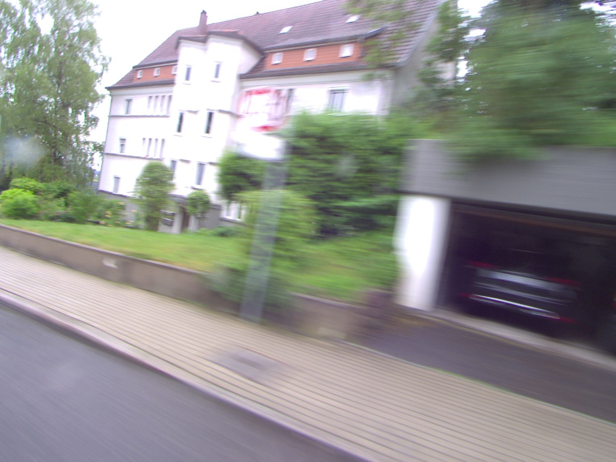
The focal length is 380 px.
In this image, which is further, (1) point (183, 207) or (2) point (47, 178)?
(2) point (47, 178)

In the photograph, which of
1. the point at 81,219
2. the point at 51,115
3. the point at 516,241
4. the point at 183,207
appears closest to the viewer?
the point at 516,241

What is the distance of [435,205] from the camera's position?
21.1 ft

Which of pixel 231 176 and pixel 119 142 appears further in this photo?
pixel 119 142

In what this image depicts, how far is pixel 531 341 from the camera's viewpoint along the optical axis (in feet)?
19.6

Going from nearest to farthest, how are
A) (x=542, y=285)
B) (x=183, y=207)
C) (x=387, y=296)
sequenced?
(x=387, y=296) → (x=542, y=285) → (x=183, y=207)

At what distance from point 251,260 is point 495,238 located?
8.26 meters

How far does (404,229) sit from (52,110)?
29172 mm

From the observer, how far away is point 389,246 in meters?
6.77

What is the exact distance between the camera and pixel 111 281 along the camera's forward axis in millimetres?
7312

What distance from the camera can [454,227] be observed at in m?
8.11

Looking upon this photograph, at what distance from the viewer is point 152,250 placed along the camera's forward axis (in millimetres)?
7701

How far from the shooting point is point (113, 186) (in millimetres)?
30042

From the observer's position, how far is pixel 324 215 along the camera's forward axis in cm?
880

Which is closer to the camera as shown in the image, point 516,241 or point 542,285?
point 542,285

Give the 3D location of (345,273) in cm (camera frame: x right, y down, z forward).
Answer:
(57, 64, 583)

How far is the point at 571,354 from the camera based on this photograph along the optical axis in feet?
18.5

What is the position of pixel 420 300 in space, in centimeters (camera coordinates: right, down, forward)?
(191, 114, 642)

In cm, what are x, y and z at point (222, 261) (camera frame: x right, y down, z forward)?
(-141, 49, 621)

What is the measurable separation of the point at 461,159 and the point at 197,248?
5.42 metres

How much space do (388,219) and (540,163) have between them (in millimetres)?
2666

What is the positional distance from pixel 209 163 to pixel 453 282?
54.9 feet

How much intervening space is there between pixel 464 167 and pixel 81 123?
34463 mm
